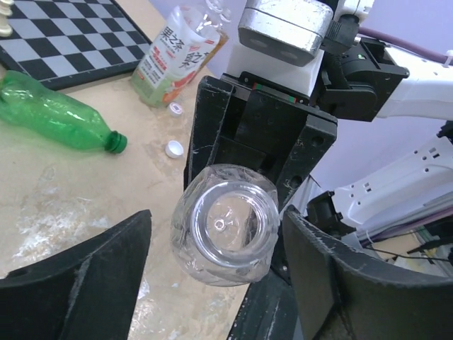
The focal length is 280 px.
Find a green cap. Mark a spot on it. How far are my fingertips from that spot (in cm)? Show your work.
Where the fingertips would meet: at (215, 217), depth ≈ 14.8 cm
Green cap: at (117, 142), depth ≈ 40.4 cm
Ahead = object depth - fingertip depth = 40.4 - 14.8 = 25.6 cm
Right of the fingertips ≈ -15.9 cm
Down from the fingertips ≈ -6.9 cm
Straight-line distance = √(ahead² + right² + down²) = √(25.6² + (-15.9)² + (-6.9)²) = 30.9 cm
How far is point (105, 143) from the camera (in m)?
0.402
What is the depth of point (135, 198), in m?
0.409
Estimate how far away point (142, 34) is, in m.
0.603
